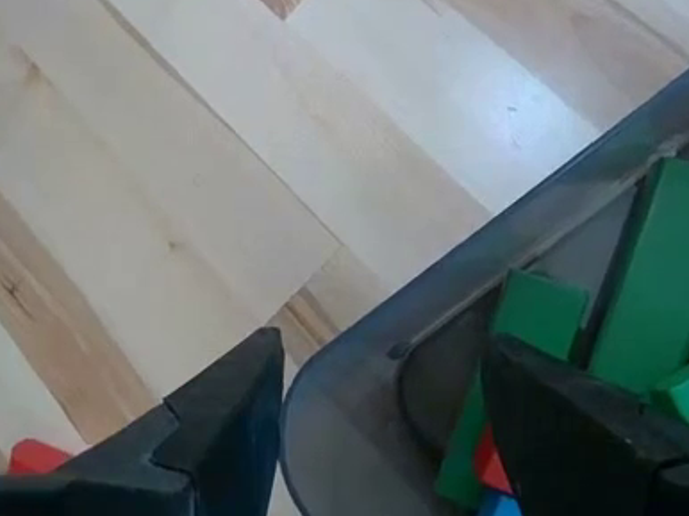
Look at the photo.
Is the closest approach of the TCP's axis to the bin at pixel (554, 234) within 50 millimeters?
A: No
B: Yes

A

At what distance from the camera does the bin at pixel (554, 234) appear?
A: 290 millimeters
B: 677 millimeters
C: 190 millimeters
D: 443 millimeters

C

